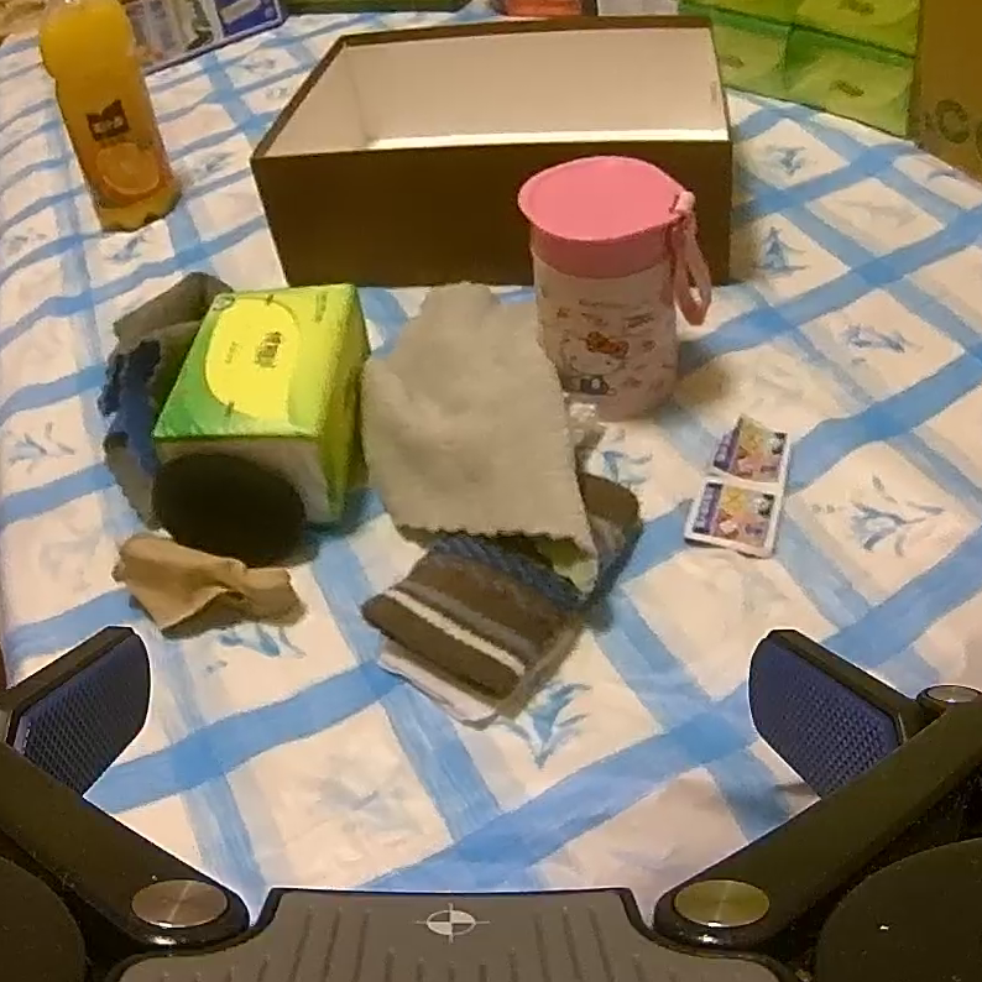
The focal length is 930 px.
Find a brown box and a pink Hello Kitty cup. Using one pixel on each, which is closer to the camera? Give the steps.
Brown box: at (392, 171), depth ≈ 62.8 cm
Pink Hello Kitty cup: at (620, 266), depth ≈ 49.4 cm
Comparison: 49.4 < 62.8
Closer to the camera: pink Hello Kitty cup
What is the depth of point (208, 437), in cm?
49.5
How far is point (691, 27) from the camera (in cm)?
74.4
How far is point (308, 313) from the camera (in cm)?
55.4
